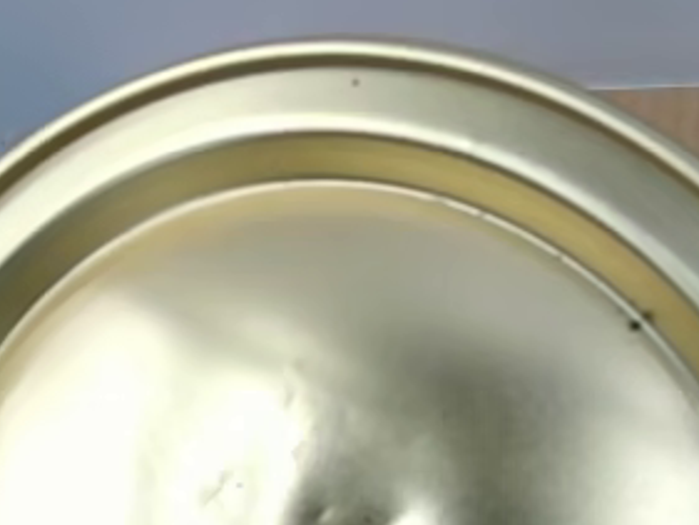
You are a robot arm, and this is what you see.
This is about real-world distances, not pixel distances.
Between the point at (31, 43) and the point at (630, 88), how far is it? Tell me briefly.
Straight line: 0.270 metres.

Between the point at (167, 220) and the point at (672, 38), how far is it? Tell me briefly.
Straight line: 0.267 metres.

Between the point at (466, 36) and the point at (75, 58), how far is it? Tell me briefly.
Straight line: 0.187 metres.

